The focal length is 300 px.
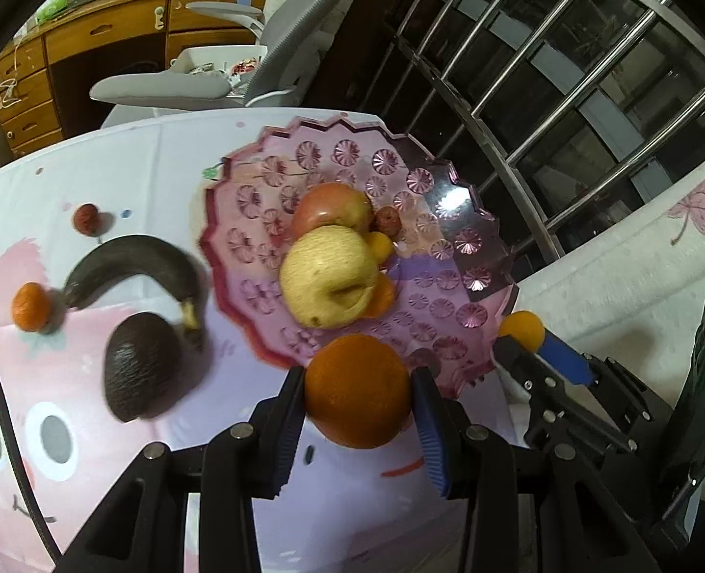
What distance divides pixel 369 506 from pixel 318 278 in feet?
0.613

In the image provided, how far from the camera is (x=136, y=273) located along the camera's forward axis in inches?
8.36

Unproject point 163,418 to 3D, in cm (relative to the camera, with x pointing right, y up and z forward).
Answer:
(-14.2, -9.7, 17.8)

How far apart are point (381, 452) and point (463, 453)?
0.180 m

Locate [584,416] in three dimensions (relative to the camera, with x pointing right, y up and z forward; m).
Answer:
(0.110, -0.060, 0.102)

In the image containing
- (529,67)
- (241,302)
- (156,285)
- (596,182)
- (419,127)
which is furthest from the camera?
(419,127)

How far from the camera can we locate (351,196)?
23.1 cm

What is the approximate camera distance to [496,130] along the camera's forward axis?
1.320ft

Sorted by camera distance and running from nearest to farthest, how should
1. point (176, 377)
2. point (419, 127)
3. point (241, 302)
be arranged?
point (241, 302) → point (176, 377) → point (419, 127)

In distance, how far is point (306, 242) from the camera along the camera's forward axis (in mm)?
187

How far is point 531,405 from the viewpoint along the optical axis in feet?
0.401

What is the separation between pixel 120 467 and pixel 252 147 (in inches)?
10.98

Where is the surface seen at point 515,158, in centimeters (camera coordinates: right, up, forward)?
(23.8, 19.0, 36.8)

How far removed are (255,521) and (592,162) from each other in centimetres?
51.7

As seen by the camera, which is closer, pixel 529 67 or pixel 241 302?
pixel 241 302

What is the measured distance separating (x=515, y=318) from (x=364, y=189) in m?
0.206

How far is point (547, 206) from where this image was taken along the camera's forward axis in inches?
14.27

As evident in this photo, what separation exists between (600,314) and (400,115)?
23.40 inches

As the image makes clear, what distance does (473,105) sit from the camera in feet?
1.335

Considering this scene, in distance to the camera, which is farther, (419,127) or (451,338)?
(419,127)

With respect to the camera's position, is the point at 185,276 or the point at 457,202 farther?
the point at 457,202

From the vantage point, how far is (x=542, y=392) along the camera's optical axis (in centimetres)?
12.2

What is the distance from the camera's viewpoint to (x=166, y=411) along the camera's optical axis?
18.1cm
